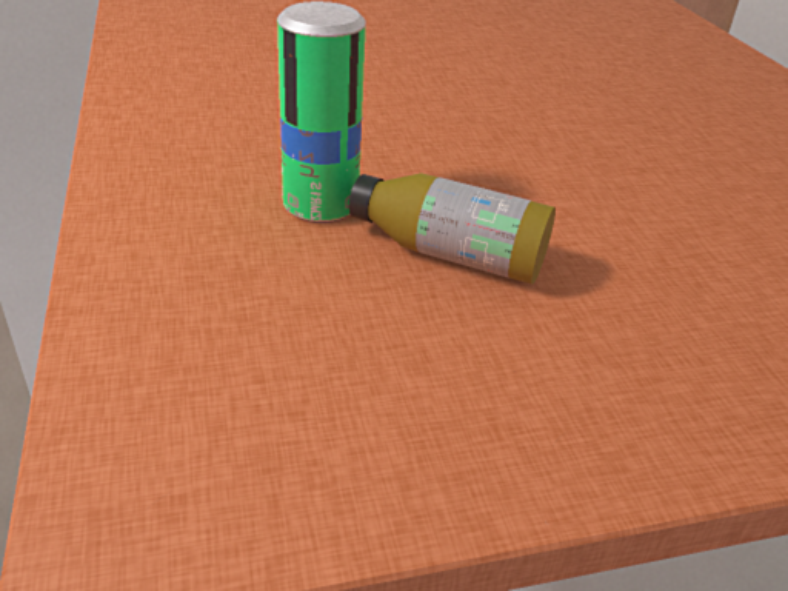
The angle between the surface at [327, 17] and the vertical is 90 deg.
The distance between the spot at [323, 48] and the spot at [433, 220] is 0.12 metres.
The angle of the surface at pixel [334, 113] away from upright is 0 deg.
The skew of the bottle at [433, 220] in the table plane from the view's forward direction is 70 deg.
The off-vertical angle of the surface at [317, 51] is 0 deg.
